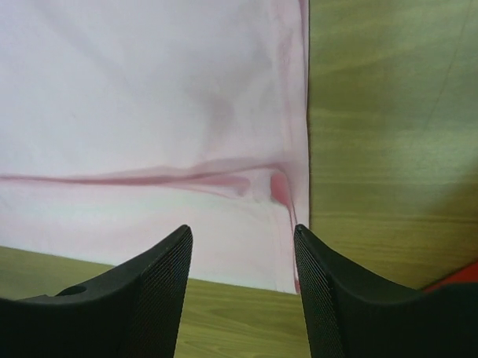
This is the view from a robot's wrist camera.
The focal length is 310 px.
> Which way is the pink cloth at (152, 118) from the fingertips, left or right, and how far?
left 6.8 centimetres
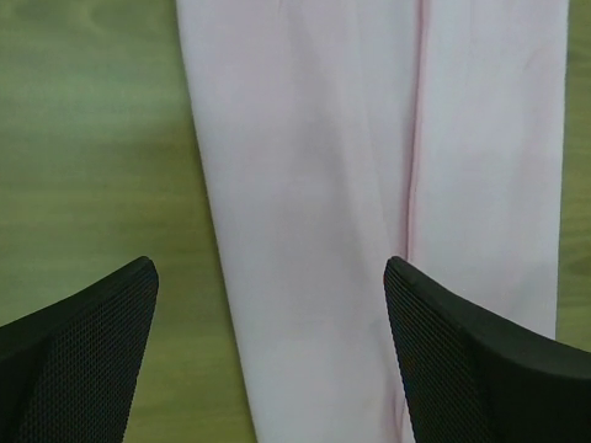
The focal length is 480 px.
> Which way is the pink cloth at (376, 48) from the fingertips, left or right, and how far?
right 5.8 centimetres
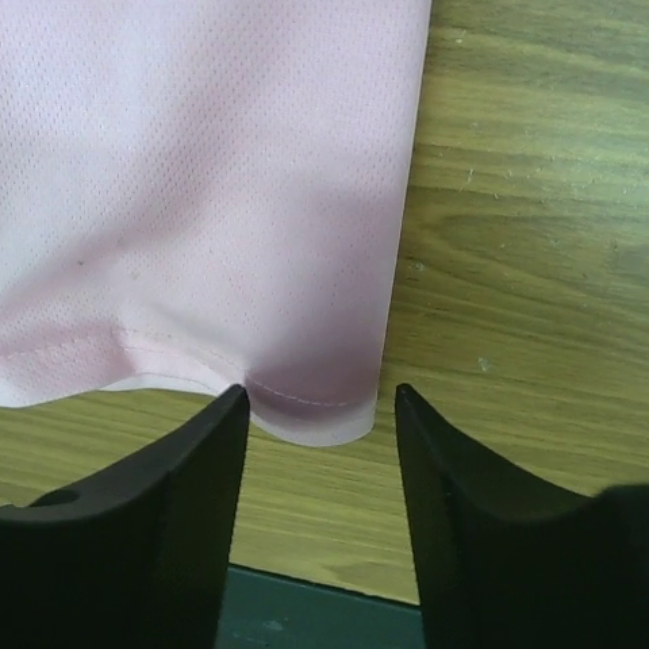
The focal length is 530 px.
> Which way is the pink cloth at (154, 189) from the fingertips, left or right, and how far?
left 3.7 centimetres
